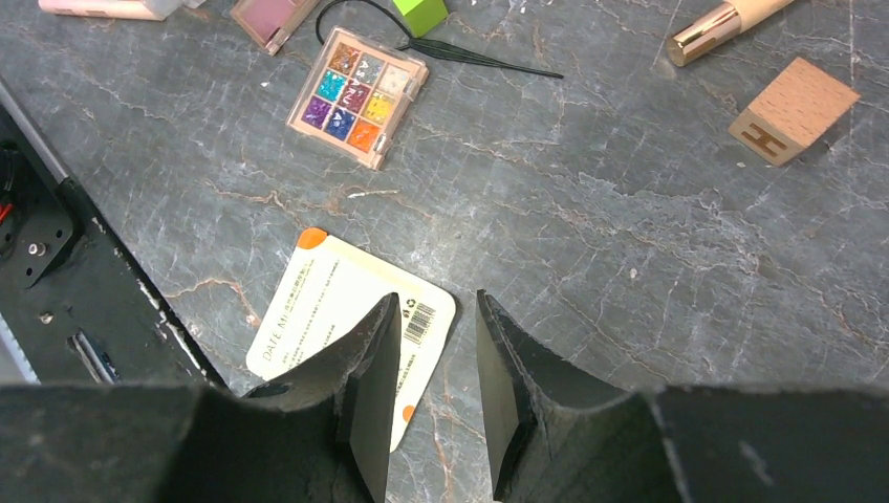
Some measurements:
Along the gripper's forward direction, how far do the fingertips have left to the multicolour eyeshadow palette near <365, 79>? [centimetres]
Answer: 18.1 cm.
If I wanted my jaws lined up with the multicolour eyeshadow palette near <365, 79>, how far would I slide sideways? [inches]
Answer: Left 1.8 in.
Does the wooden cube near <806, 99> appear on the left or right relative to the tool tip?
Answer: Right.
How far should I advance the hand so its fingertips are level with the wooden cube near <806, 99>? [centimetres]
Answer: 9.1 cm.
